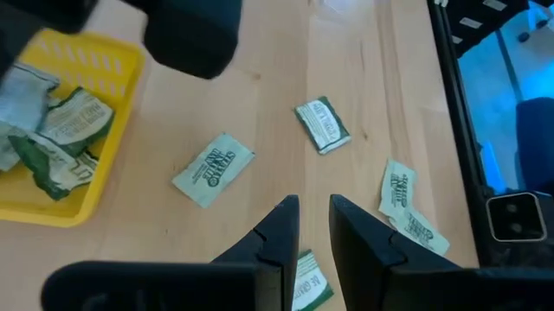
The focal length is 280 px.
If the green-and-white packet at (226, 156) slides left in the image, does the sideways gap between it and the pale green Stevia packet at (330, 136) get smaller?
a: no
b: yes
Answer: a
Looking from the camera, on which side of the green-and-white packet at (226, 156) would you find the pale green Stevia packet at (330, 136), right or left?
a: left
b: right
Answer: b
